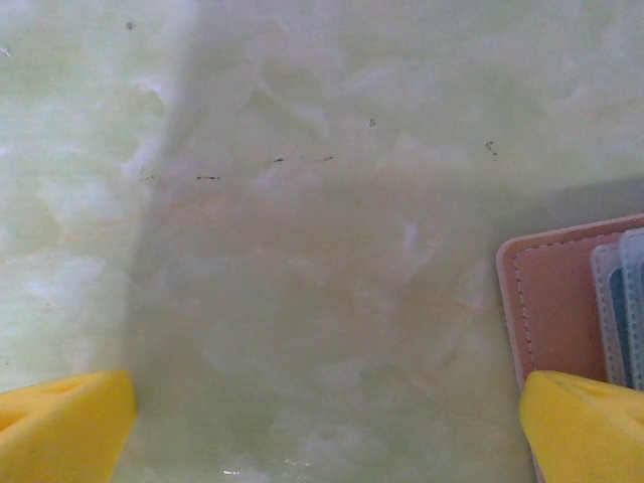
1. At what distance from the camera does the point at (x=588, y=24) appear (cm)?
About 9.3 cm.
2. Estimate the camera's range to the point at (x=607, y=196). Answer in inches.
About 3.7 in.
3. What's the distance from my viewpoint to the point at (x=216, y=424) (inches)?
About 3.7 in.
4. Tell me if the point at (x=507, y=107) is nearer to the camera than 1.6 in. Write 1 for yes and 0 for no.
0
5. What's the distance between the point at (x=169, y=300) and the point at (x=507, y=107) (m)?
About 0.093 m.
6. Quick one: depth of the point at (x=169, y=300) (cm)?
About 9.4 cm.
